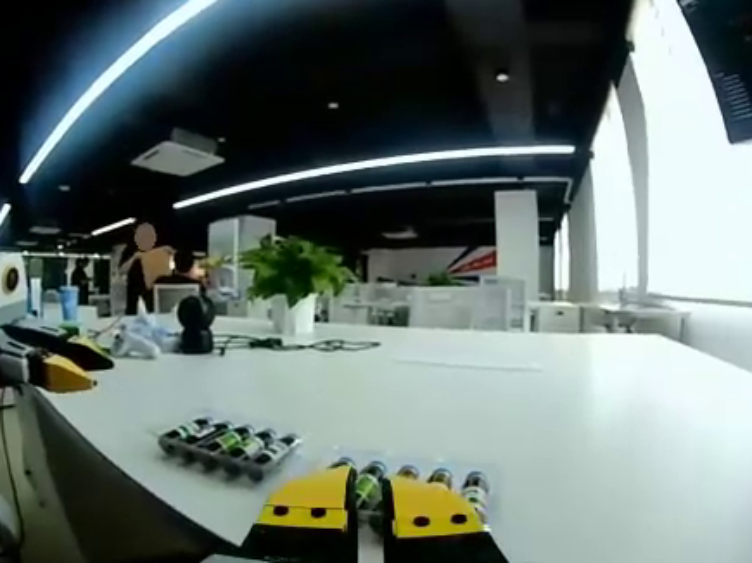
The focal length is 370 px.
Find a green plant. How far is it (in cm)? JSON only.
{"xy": [291, 268], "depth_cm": 109.8}
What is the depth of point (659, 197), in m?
1.689
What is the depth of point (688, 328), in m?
1.323
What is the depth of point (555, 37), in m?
2.104
